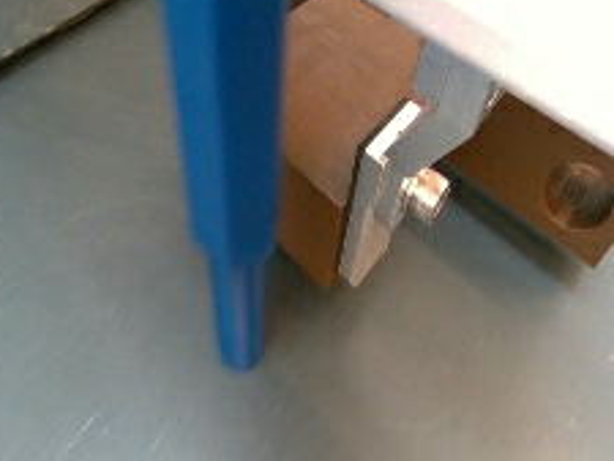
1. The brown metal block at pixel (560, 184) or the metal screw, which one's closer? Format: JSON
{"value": "metal screw"}
